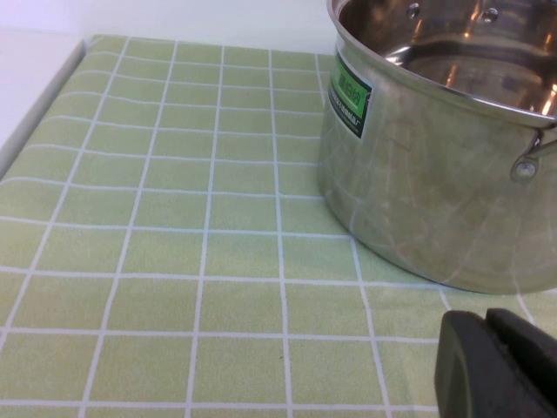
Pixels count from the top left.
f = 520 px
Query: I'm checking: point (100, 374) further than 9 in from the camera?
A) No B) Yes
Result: B) Yes
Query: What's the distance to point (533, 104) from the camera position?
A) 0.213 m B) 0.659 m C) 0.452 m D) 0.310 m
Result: C) 0.452 m
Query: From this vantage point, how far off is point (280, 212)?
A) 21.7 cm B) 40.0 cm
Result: B) 40.0 cm
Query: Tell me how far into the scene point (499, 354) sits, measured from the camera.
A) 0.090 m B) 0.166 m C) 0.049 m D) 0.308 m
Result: A) 0.090 m
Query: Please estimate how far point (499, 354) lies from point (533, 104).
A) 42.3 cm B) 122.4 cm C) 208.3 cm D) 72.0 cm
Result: A) 42.3 cm
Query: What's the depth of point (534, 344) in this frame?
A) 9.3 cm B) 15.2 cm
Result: A) 9.3 cm
